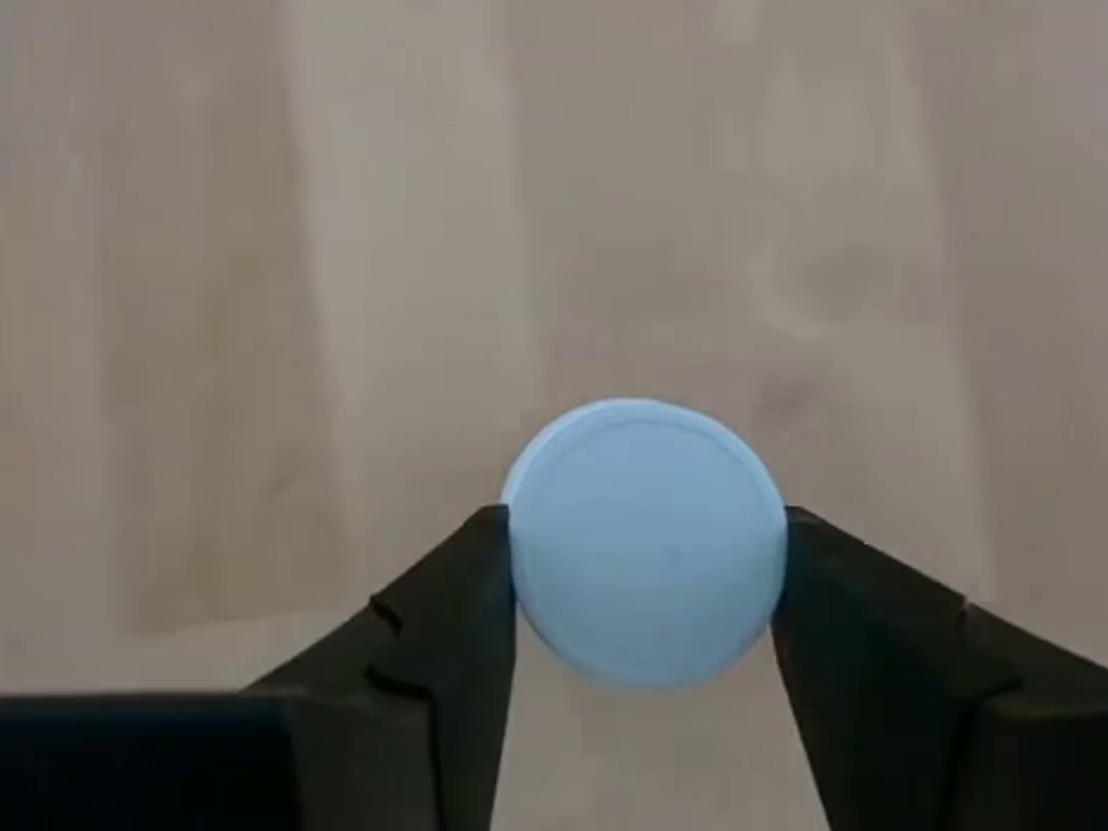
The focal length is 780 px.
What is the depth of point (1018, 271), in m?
0.176
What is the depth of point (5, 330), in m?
0.168
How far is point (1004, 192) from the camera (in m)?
0.178
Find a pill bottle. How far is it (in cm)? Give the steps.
Position in the image: (648, 540)
Edges: (644, 399), (644, 686)
Span in the image = 686 - 399 = 287 px
Real span: about 3.7 cm
Distance = focal length * real span / span in the image = 780 * 3.7 / 287 = 10.1 cm
